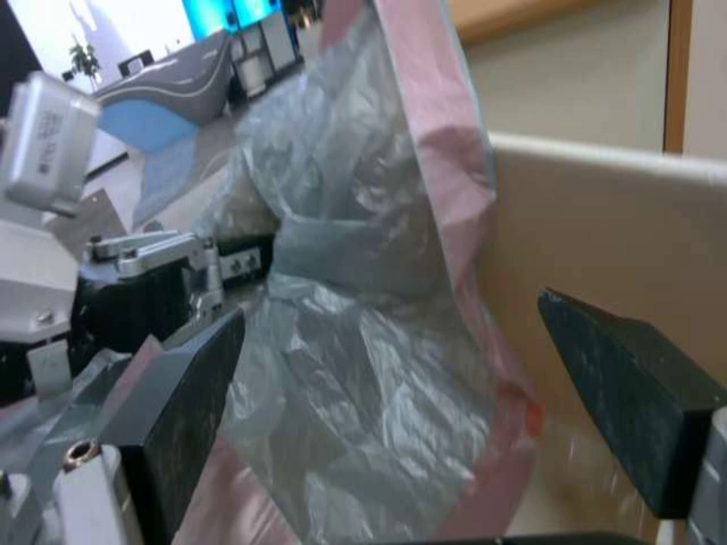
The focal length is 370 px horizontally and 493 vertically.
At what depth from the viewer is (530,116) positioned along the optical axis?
36.7 cm

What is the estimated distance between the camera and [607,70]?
317 millimetres

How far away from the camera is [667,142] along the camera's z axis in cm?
31.6

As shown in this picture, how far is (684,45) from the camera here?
0.934 feet

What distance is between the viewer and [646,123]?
32.0 cm

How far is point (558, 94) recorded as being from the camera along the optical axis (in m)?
0.346
